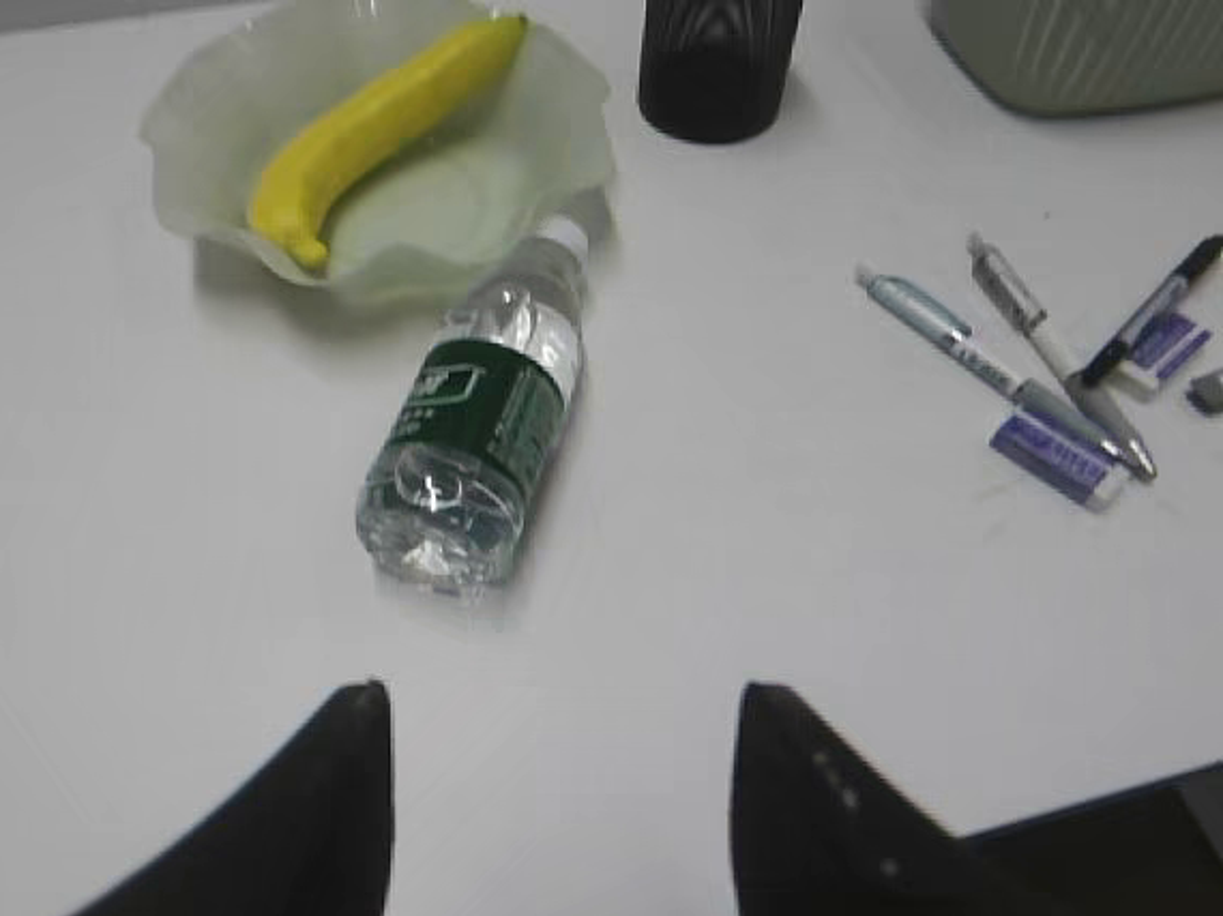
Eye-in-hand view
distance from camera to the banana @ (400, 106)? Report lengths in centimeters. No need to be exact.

That's 51 centimeters.

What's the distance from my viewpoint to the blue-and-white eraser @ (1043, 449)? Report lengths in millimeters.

425 millimeters from the camera.

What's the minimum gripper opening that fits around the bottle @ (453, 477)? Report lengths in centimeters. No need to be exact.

I'd say 6 centimeters.

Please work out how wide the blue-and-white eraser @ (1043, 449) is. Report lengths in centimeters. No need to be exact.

I'd estimate 2 centimeters.

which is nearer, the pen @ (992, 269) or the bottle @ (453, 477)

The bottle, by the look of it.

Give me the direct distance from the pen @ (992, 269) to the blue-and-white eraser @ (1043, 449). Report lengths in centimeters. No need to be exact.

They're about 11 centimeters apart.

